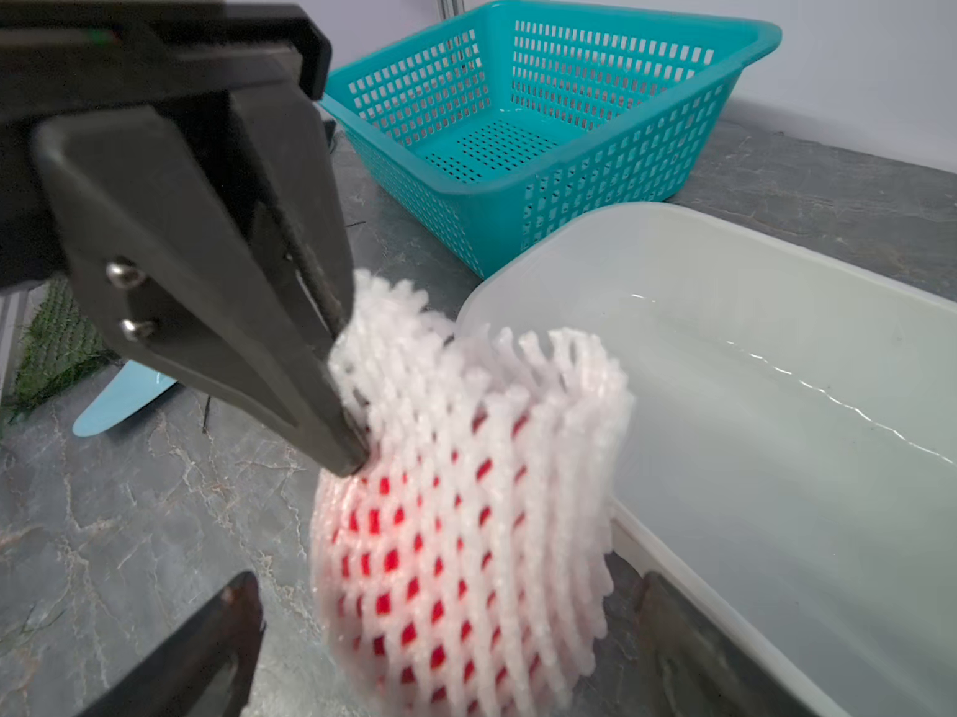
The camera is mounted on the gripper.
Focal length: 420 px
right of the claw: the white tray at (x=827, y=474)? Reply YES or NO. YES
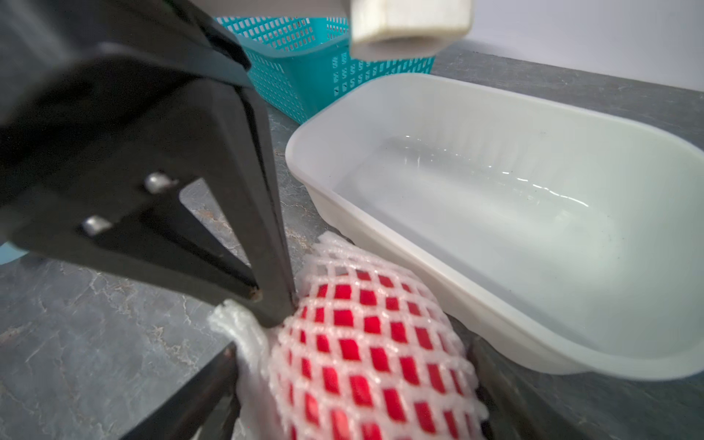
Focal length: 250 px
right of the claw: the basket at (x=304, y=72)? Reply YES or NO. NO
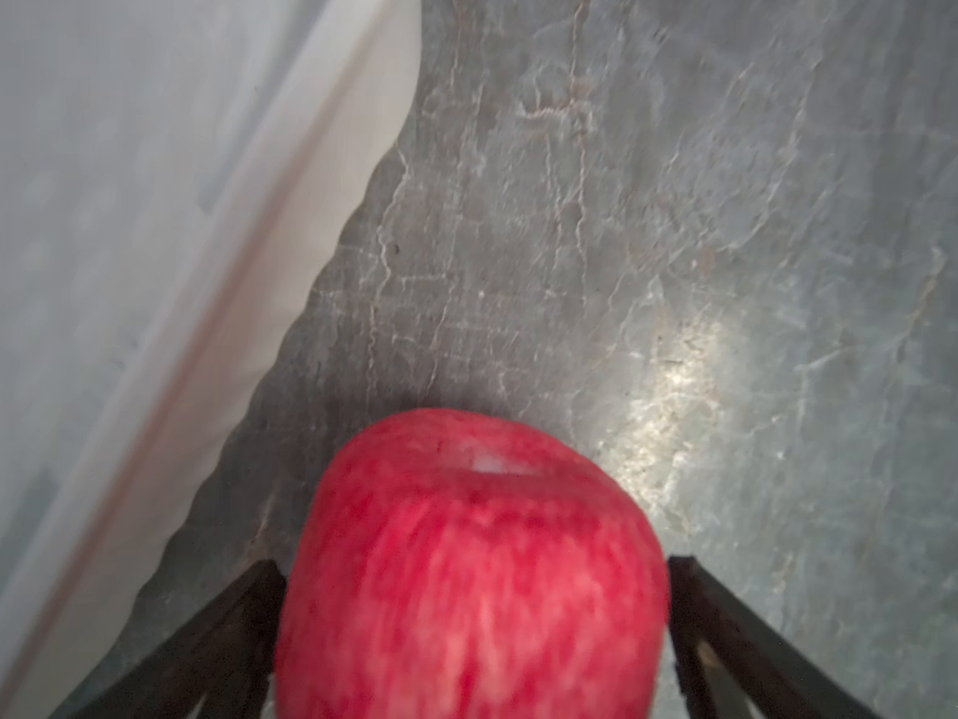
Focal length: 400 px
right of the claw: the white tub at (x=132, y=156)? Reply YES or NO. NO
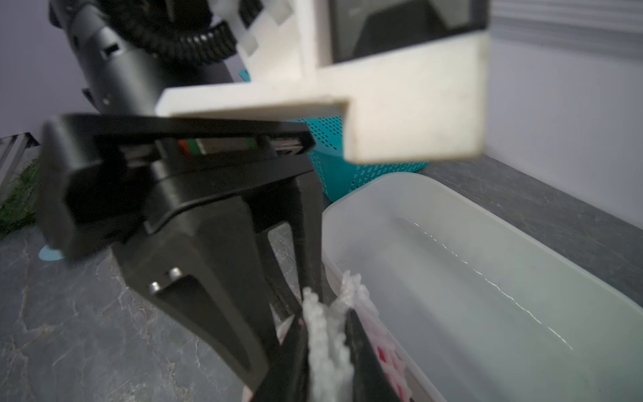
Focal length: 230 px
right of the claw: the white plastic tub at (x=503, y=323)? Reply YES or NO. YES
